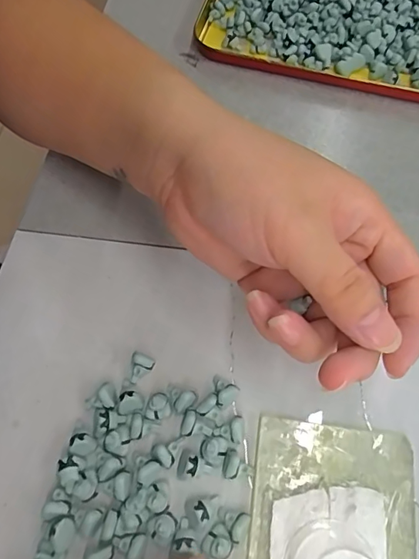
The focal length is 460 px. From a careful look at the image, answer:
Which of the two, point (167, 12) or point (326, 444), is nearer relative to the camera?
point (326, 444)

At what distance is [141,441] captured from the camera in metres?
0.224

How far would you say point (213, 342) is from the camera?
241 millimetres

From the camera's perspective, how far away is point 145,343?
0.797 ft

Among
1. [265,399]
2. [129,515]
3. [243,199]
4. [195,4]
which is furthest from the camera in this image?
[195,4]

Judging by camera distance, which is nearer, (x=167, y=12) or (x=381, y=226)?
(x=381, y=226)

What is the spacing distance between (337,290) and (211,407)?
91 millimetres

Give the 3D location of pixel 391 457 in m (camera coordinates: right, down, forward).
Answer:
(0.083, 0.080, 0.213)

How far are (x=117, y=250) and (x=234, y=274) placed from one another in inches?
3.34

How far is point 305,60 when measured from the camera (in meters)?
0.298

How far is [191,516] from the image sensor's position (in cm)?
21.2

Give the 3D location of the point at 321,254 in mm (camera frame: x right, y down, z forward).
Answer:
(40, -9, 161)

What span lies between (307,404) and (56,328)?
0.440ft

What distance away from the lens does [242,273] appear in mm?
209

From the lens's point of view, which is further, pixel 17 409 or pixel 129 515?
pixel 17 409

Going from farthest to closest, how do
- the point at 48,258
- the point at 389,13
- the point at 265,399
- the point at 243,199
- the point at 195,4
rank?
1. the point at 195,4
2. the point at 389,13
3. the point at 48,258
4. the point at 265,399
5. the point at 243,199

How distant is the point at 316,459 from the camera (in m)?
0.214

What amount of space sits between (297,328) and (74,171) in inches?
7.07

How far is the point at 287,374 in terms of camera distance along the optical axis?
23.3 centimetres

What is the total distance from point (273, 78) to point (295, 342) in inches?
8.28

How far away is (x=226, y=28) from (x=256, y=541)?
0.318 m

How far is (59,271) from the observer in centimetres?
26.5

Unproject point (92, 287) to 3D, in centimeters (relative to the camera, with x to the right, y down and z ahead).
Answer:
(-6.4, 0.3, 25.9)
